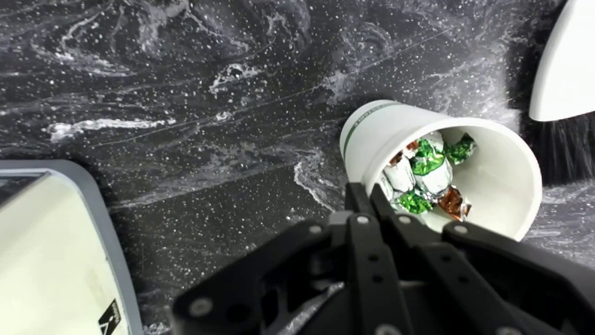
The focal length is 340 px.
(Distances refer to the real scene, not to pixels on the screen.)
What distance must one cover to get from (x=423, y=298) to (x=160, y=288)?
298mm

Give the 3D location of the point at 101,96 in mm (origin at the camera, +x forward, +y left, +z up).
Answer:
(253, 147, 53)

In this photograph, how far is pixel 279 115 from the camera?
0.263 m

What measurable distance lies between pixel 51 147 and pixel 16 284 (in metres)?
0.115

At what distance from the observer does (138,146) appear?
0.269 metres

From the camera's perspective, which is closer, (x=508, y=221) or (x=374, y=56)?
(x=508, y=221)

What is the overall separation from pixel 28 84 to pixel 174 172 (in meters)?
0.118

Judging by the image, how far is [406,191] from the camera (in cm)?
21.6

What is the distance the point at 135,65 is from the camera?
24.5cm

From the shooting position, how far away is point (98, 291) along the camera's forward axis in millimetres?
259

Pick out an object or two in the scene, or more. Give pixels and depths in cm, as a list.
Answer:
- white paper cup (501, 186): 18.4 cm

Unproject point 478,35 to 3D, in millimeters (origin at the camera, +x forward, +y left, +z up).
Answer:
(244, -127, 95)

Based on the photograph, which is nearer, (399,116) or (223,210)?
(399,116)

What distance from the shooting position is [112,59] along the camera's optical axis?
0.796 feet

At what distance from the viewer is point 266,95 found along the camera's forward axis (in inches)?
10.09

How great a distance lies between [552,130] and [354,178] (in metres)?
0.183

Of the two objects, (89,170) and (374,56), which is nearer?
(374,56)

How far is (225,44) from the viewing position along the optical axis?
0.792 ft
